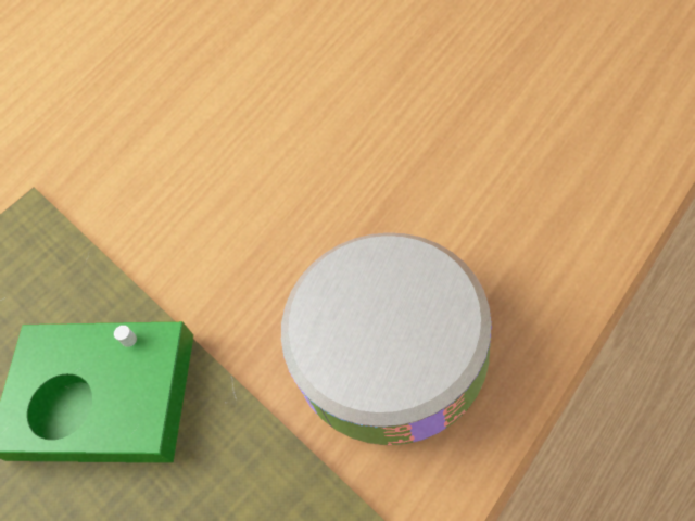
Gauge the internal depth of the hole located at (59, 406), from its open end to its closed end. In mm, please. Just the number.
12
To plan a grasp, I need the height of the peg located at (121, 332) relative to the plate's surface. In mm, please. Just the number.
8
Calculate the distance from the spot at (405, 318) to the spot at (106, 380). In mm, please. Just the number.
132
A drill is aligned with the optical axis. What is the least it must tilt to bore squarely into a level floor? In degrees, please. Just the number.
31
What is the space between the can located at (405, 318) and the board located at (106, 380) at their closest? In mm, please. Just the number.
49
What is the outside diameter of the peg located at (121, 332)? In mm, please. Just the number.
7
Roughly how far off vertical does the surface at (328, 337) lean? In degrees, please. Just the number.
90
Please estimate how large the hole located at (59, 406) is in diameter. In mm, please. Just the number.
29
